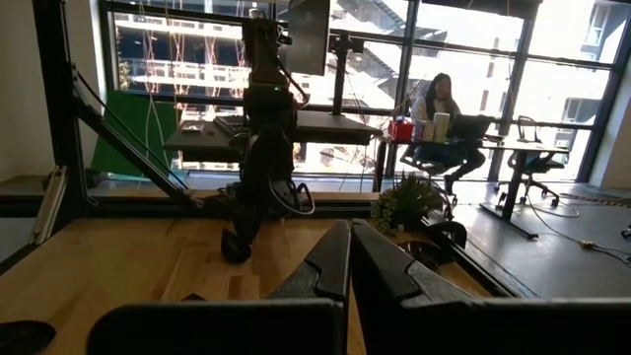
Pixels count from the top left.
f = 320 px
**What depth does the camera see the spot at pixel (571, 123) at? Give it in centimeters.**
422.4 cm or so.

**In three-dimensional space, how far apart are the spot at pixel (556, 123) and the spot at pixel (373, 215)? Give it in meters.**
4.631 m

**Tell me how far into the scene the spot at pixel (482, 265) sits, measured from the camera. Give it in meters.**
0.564 m from the camera.

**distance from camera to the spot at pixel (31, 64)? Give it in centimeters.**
Close to 265.1 cm.

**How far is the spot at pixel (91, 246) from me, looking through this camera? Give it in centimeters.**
54.1 cm or so.

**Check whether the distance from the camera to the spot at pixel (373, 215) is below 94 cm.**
Yes

